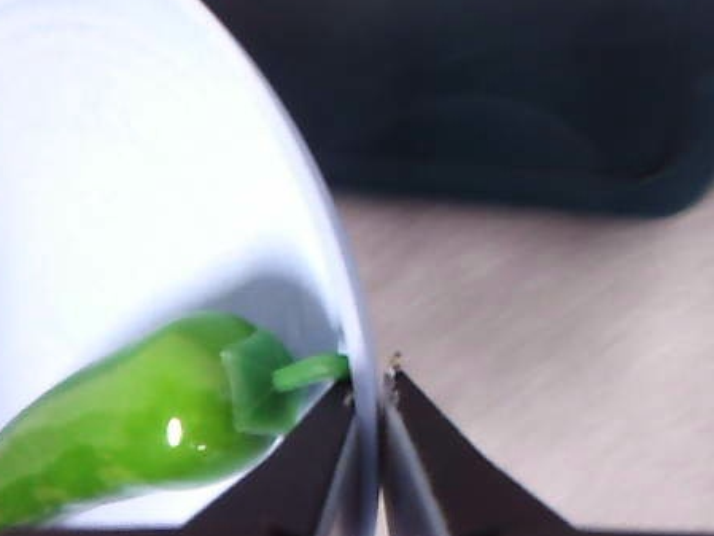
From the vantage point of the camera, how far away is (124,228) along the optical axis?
0.16 m

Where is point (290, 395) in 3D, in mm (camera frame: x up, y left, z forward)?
(-24, 13, 137)

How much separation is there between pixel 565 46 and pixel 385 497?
0.15m

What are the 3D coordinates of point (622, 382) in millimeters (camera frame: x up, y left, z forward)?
(-34, -80, 215)

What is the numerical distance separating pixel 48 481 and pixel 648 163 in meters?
0.17

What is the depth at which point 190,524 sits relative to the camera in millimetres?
81

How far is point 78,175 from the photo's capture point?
16.5 cm

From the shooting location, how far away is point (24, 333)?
0.18 m

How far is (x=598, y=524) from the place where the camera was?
0.22 metres

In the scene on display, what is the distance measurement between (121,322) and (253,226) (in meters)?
0.05

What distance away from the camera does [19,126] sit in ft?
0.55

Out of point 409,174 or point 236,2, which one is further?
point 236,2

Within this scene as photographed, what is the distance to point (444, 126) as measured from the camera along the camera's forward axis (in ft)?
0.77

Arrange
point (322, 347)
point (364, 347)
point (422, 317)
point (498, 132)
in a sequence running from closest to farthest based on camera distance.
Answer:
point (364, 347) < point (322, 347) < point (498, 132) < point (422, 317)

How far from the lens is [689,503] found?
8.17 inches

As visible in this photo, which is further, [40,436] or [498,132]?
[498,132]

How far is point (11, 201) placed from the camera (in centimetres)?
17.7

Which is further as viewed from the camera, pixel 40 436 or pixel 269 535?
pixel 40 436

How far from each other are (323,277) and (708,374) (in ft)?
0.43

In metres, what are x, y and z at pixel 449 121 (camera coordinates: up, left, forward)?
(0.048, -0.031, 0.235)

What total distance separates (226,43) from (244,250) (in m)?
0.04

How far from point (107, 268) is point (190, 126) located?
44 mm

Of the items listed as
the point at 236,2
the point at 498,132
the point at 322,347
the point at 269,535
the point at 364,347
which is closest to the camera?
the point at 269,535
